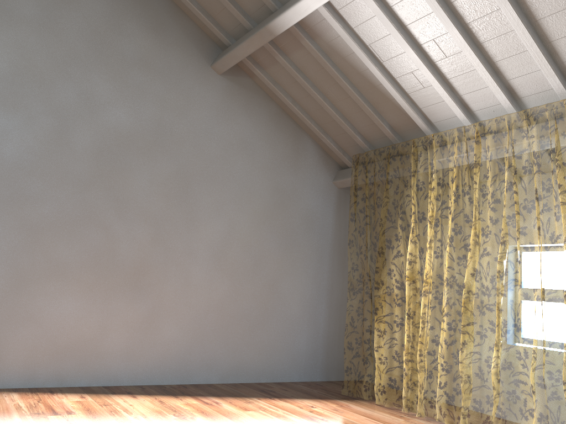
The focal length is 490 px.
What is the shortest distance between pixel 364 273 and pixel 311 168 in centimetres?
732

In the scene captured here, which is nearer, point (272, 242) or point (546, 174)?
point (272, 242)

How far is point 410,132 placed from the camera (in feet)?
16.4

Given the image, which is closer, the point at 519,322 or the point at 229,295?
the point at 229,295

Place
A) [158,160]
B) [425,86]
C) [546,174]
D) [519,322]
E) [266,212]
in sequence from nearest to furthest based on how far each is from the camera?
[425,86], [158,160], [266,212], [519,322], [546,174]

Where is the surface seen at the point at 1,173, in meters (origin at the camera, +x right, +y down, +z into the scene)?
(-2.30, -0.32, 4.00)

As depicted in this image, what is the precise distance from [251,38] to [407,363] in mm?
19800

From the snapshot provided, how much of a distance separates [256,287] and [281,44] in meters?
2.52

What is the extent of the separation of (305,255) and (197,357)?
1.69m

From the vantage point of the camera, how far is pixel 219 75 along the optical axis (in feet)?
17.2

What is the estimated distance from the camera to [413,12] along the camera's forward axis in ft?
12.6

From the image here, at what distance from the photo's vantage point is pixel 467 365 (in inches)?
752

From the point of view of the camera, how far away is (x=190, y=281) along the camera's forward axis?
486cm

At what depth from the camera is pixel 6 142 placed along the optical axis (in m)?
4.04

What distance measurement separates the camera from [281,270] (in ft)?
18.0

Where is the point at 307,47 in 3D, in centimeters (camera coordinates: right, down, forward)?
(23, -154, 457)

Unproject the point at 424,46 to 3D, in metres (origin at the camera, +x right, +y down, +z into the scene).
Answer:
(1.16, -1.37, 4.04)

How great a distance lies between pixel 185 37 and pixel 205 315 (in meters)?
2.86

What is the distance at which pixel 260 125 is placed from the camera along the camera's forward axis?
5.50 metres

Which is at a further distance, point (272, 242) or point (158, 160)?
point (272, 242)

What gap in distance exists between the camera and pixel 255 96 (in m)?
5.49

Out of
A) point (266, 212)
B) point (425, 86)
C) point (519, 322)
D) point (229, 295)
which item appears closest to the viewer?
point (425, 86)

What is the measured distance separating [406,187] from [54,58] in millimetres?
12253
